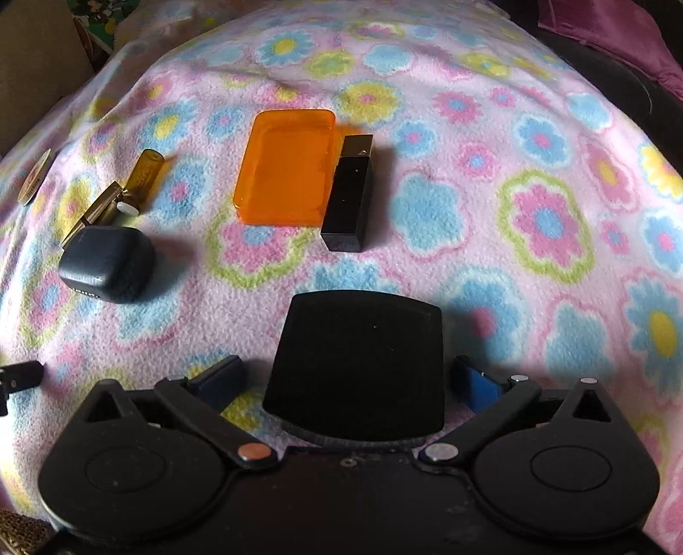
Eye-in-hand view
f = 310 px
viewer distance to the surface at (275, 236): 18.4 cm
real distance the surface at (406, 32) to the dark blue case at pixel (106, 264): 37.3 cm
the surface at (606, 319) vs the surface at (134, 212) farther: the surface at (134, 212)
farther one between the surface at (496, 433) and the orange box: the orange box
